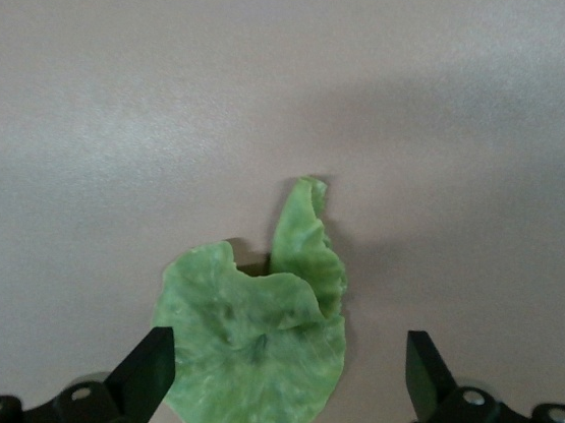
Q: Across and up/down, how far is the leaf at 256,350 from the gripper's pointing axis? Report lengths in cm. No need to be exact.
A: 2 cm left, 2 cm down
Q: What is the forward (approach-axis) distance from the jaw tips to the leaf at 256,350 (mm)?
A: about 43 mm
